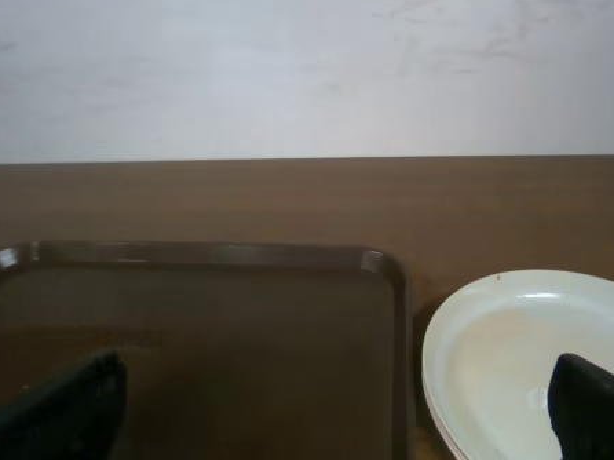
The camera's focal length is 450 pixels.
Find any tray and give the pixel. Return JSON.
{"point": [186, 336]}

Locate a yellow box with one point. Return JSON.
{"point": null}

